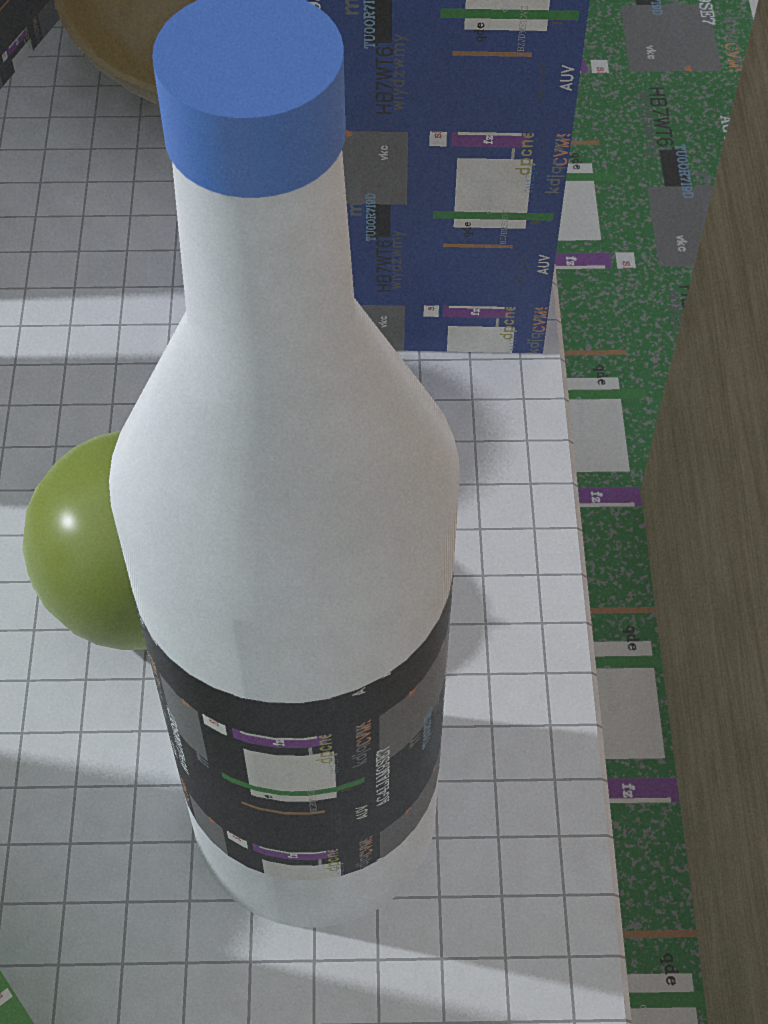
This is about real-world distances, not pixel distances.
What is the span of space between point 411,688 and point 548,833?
14.1 centimetres

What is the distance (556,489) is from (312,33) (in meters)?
0.33

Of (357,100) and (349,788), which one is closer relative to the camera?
(349,788)

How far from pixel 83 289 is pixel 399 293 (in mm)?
130

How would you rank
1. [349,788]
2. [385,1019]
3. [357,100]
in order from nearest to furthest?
[349,788]
[385,1019]
[357,100]

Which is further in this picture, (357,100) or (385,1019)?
(357,100)

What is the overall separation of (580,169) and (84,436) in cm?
132.3

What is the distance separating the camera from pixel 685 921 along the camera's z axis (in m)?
1.33

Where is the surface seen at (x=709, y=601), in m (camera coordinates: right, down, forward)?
(0.256, 0.070, 1.259)

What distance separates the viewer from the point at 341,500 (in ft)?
1.03

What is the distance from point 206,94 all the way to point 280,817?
0.22 m

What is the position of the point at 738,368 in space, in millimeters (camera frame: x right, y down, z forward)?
(255, -103, 1151)

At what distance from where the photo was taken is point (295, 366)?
29.4cm

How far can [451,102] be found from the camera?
0.50 m

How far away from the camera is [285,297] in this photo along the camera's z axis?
278 millimetres

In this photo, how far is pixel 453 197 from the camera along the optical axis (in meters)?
0.54

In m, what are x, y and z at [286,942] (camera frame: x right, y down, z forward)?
(-0.029, 0.129, 0.479)

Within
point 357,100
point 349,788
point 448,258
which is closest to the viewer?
point 349,788

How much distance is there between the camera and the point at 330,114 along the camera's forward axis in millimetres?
252

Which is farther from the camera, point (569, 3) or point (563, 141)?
point (563, 141)

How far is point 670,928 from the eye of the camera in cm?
132.8

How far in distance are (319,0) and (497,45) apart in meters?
0.06

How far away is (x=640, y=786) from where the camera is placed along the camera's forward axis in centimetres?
139.8
